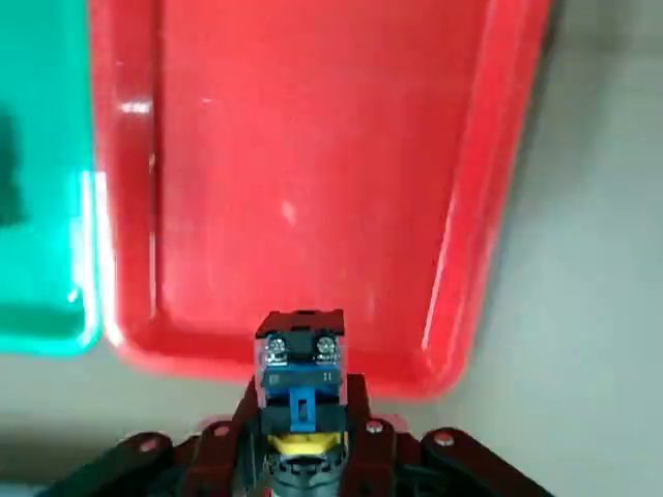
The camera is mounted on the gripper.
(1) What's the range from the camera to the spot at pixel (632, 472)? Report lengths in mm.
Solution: Roughly 346 millimetres.
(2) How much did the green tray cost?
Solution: The photo can't tell me that.
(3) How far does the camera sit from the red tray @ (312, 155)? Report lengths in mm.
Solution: The depth is 278 millimetres.
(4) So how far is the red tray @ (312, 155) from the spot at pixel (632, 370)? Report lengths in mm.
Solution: I'd say 305 millimetres.
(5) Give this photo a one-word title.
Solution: Trays
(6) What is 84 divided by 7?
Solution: It's 12.
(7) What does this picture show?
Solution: Two shiny trays, one red and one green, lie side by side on a pale surface, with part of a dark gripper at the bottom edge.
